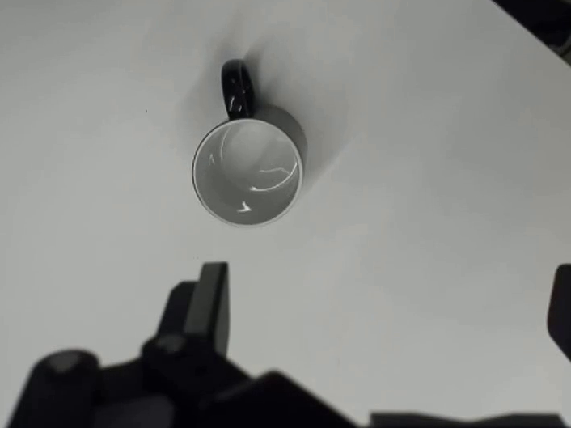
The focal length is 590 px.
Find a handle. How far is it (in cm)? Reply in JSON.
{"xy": [235, 82], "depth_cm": 43.4}
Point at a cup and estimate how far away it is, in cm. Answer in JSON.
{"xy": [247, 165], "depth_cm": 50.7}
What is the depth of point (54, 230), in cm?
57.0
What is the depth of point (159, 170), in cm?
54.3
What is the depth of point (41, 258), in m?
0.578
